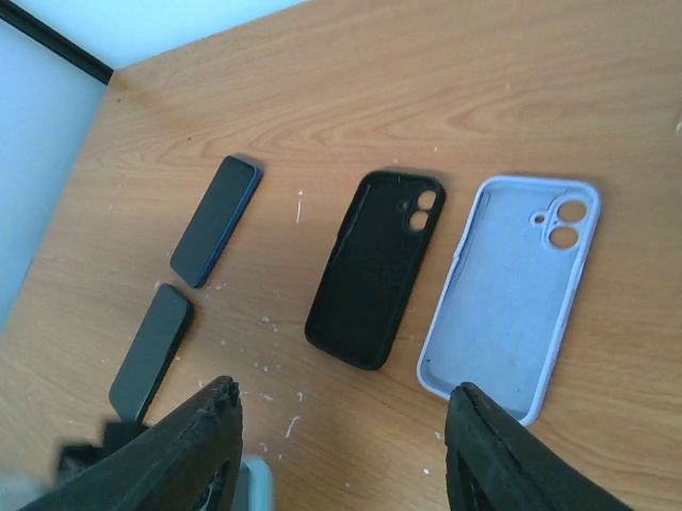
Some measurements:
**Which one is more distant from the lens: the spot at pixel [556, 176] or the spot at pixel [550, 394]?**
The spot at pixel [556, 176].

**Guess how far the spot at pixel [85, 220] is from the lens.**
It's about 26.3 inches away.

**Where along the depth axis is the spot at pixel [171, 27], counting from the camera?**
I'd say 25.7 inches.

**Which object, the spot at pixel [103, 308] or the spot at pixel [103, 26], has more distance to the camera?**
Farther: the spot at pixel [103, 26]

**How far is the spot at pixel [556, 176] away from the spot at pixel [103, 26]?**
I'd say 30.5 inches.

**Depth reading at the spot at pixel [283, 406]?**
Depth: 13.2 inches.

